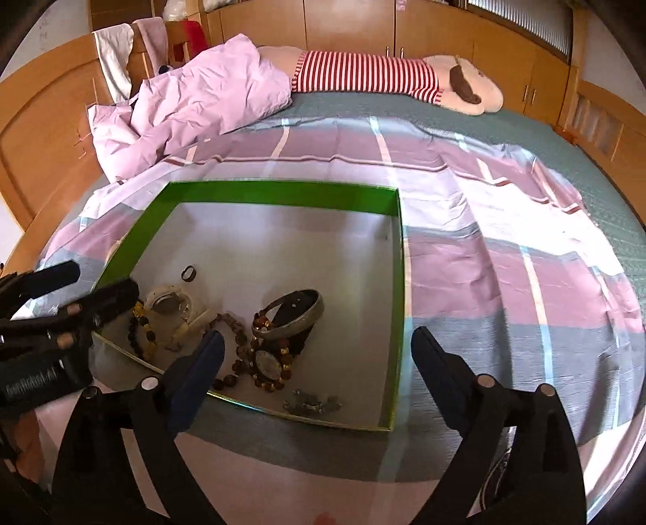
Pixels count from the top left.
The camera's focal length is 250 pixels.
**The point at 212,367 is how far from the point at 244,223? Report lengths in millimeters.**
Around 235 millimeters.

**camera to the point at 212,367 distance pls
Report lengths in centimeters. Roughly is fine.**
9 centimeters.

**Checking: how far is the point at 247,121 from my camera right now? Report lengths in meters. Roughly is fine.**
Somewhere near 0.53 meters.

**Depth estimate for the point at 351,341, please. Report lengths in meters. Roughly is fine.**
Its depth is about 0.21 meters.

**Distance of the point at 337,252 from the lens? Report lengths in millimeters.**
Roughly 274 millimeters from the viewpoint.

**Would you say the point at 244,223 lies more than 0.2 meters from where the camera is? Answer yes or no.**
yes

